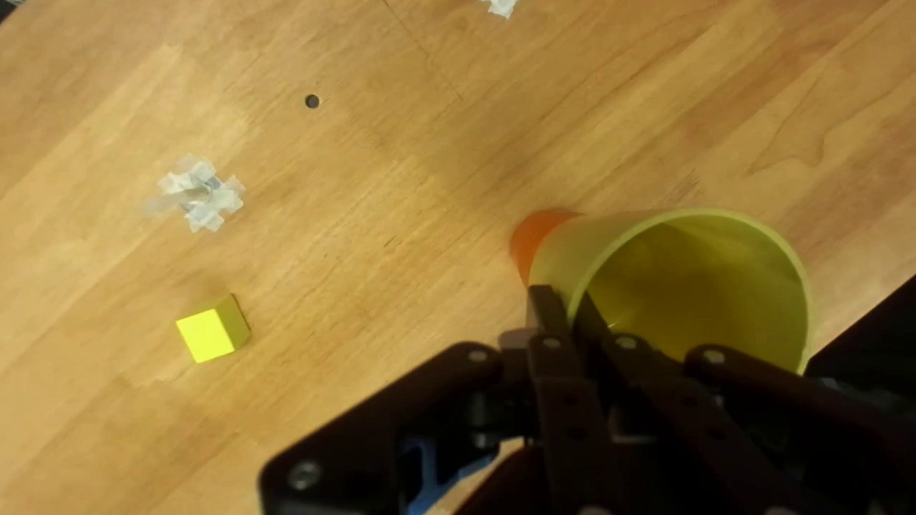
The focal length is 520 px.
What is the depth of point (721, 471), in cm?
7.7
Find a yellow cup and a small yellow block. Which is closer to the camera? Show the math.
Yellow cup: pixel (688, 274), depth ≈ 21.0 cm
Small yellow block: pixel (215, 330), depth ≈ 36.0 cm
Comparison: 21.0 < 36.0
Closer: yellow cup
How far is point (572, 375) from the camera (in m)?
0.111
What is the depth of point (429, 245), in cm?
39.6
